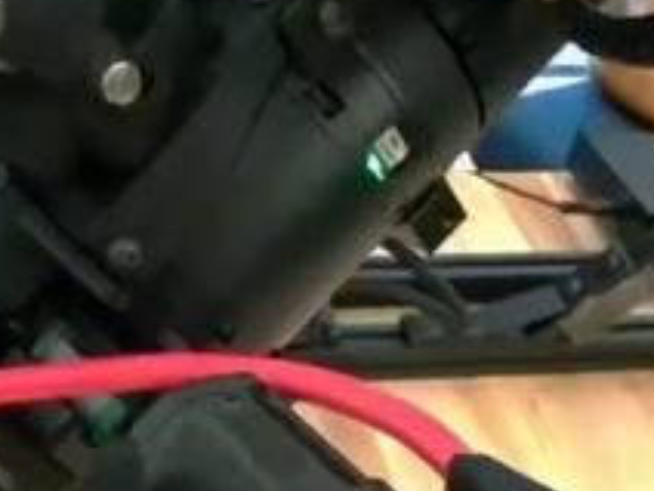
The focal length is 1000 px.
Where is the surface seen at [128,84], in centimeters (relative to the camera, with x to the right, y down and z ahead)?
(-2.7, -2.1, 13.2)

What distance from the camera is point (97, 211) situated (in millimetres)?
139

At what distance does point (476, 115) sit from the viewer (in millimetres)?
157

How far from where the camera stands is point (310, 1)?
0.140 meters

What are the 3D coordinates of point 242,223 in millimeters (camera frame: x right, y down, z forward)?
(-12, -3, 141)

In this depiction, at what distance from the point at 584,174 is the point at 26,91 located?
471 mm

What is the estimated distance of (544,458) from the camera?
425 mm

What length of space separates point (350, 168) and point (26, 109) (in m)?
0.046

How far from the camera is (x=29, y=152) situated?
13.3 centimetres

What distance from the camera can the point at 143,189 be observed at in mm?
139

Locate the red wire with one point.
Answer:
(118,375)

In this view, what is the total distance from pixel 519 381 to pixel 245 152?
0.342 m

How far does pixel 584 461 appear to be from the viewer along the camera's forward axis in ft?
1.404

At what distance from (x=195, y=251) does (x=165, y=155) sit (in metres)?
0.014

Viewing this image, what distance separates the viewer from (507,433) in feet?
1.420
